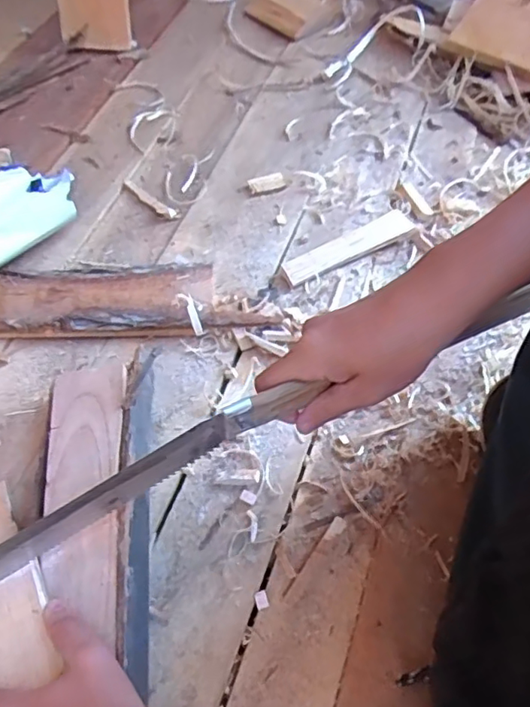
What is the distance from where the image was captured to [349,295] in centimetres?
59.4

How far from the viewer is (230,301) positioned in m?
0.58

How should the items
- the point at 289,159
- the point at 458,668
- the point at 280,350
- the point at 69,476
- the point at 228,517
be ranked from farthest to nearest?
the point at 289,159
the point at 280,350
the point at 228,517
the point at 69,476
the point at 458,668

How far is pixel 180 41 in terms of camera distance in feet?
2.87

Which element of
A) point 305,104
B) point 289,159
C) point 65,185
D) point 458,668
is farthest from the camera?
point 305,104

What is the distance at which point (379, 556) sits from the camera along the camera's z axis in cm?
43.4

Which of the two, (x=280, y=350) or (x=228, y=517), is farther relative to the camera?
(x=280, y=350)

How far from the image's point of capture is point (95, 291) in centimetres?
55.6

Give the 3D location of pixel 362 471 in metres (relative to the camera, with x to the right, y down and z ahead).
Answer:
(0.081, 0.101, 0.479)

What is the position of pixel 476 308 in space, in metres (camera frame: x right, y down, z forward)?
(0.122, -0.024, 0.350)

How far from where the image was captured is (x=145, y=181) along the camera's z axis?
2.279ft

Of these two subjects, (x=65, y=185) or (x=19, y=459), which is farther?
(x=65, y=185)

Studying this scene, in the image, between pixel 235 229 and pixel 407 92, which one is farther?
pixel 407 92

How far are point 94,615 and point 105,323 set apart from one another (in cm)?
28.6

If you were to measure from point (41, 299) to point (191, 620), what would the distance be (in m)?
0.33

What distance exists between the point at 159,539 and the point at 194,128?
54.2 cm

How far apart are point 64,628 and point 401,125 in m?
0.70

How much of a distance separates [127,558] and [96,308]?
0.27 metres

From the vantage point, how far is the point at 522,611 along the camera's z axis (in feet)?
0.97

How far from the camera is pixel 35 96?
76.5 cm

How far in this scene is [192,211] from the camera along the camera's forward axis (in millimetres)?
662

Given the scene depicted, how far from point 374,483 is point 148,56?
0.68m

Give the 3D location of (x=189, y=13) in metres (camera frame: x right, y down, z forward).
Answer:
(-0.118, -0.505, 0.930)
